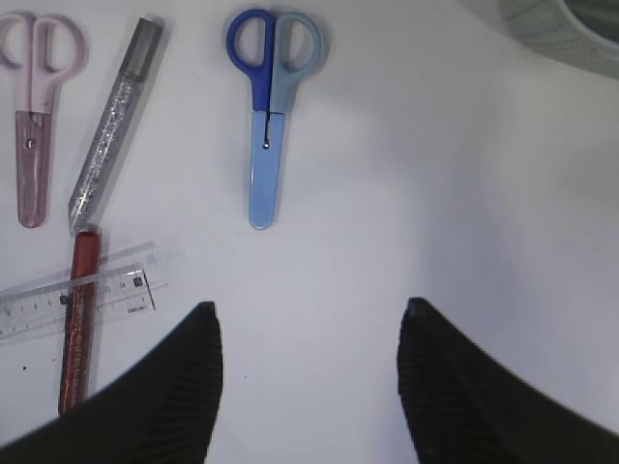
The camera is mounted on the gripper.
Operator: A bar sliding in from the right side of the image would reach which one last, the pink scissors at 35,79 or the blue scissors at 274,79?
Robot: the pink scissors
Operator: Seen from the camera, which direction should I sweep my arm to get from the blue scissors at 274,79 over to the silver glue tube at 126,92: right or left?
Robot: left
